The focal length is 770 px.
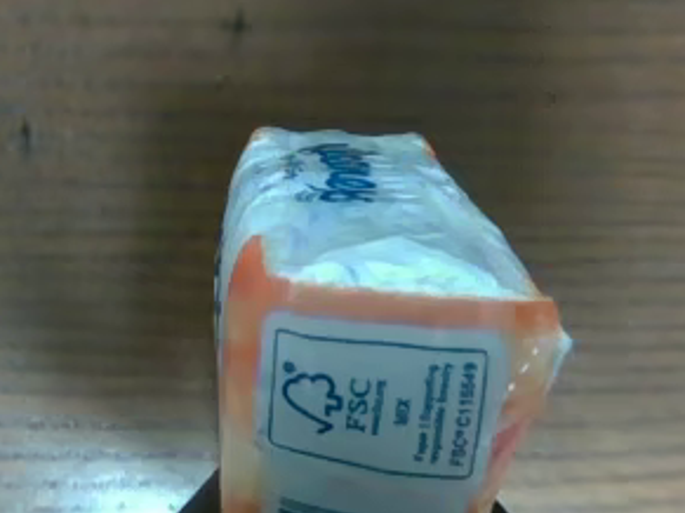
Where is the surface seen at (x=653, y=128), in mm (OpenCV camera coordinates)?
(54, -22, 133)

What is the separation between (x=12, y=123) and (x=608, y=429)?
0.376ft

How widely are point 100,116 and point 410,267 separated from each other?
78 millimetres

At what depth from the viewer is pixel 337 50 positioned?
126 mm

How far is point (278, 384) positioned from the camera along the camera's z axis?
6.0 centimetres

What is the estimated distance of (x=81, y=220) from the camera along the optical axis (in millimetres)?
124

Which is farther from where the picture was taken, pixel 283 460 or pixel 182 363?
pixel 182 363

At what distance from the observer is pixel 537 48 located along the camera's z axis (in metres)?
0.130

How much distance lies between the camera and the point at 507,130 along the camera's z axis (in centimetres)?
13.1

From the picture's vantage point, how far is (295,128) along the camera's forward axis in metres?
0.126

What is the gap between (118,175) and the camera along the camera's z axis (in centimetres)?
12.4

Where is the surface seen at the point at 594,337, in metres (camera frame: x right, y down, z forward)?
(0.044, 0.014, 0.136)

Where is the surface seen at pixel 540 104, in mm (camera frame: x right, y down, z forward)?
(34, -26, 131)

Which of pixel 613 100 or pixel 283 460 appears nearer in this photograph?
pixel 283 460

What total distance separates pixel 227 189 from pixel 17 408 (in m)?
0.050

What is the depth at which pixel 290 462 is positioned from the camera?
62 mm

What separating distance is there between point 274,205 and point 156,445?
0.066 m

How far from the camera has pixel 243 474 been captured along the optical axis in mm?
65

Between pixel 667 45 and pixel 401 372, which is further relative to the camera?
pixel 667 45

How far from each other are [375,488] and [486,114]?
0.273 ft

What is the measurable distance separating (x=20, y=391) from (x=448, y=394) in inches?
3.61
